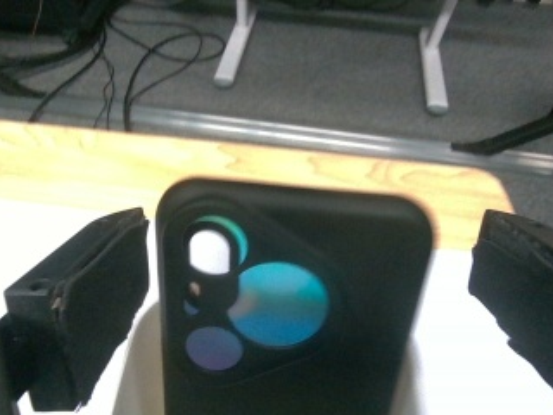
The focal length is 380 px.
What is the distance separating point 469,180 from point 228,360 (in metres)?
0.298

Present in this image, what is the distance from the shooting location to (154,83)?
132.9 centimetres

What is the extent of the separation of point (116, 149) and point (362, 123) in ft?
3.504

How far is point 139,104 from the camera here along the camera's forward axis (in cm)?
126.8

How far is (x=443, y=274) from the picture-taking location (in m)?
0.253

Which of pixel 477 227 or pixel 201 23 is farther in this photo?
pixel 201 23

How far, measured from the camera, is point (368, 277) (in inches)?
3.14

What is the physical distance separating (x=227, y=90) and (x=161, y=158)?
3.539ft

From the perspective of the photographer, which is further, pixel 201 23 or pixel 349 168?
pixel 201 23

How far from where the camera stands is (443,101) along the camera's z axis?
50.88 inches

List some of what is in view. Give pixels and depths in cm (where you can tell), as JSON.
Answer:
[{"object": "white tray", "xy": [142, 363]}, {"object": "black phone case", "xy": [294, 303], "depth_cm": 8.3}]

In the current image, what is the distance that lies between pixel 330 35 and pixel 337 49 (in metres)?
0.098

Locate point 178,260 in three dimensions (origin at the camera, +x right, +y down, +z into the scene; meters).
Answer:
(-0.020, 0.011, 0.078)

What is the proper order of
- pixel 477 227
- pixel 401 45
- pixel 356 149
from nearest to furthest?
pixel 477 227
pixel 356 149
pixel 401 45

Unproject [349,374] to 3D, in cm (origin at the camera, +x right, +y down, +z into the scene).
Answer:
(1.8, 4.1, 9.1)

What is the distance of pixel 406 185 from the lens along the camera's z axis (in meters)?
0.314

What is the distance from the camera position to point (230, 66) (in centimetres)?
134.5

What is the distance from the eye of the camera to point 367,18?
1.641 m
